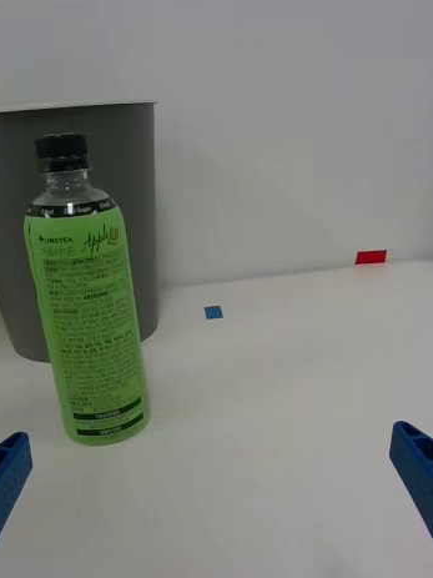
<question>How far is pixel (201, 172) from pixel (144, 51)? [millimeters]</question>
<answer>about 148 millimeters</answer>
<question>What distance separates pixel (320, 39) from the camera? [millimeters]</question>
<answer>about 568 millimeters</answer>
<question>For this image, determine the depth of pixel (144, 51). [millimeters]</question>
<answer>about 542 millimeters</answer>
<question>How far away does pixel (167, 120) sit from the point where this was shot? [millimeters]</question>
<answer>about 574 millimeters</answer>
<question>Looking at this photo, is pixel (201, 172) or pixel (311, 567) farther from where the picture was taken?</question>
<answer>pixel (201, 172)</answer>
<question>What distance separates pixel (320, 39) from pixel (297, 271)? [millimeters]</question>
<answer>about 286 millimeters</answer>
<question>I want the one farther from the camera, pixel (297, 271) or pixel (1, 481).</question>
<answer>pixel (297, 271)</answer>
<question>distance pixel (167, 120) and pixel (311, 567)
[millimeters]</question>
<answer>about 485 millimeters</answer>
